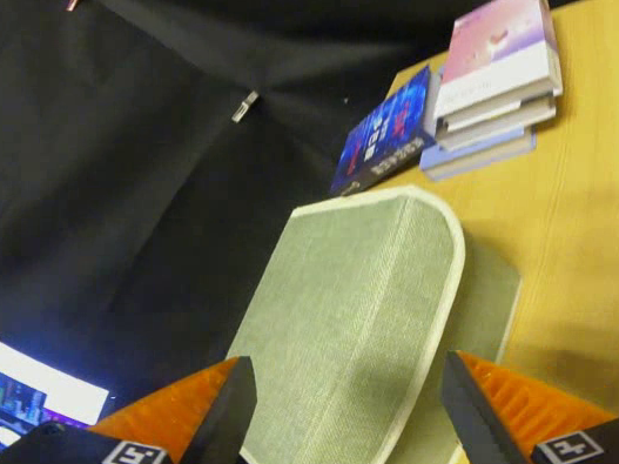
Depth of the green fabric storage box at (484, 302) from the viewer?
Close to 31.0cm.
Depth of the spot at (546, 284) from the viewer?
Close to 31.1cm.
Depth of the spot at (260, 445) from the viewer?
Close to 26.1cm.
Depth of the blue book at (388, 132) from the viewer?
Close to 58.8cm.
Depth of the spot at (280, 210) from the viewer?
Close to 112.2cm.
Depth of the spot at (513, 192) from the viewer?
Close to 39.9cm.
